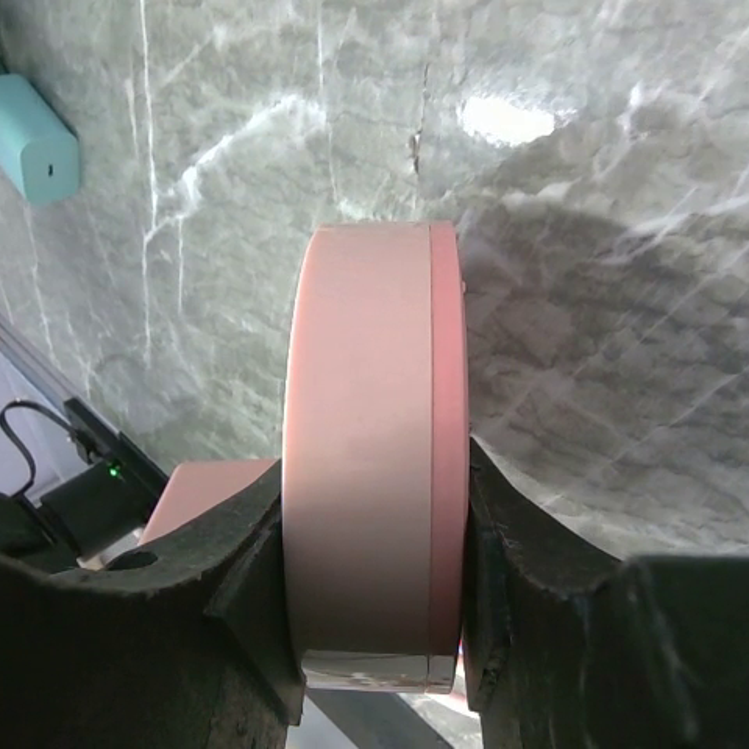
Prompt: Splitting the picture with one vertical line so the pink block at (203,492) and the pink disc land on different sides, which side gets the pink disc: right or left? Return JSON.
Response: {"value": "right"}

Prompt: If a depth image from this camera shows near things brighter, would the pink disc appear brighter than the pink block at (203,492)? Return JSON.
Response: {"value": "yes"}

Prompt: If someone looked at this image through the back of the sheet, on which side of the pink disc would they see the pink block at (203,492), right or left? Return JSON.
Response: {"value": "right"}

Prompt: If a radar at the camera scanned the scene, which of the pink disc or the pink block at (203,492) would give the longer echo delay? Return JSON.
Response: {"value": "the pink block"}

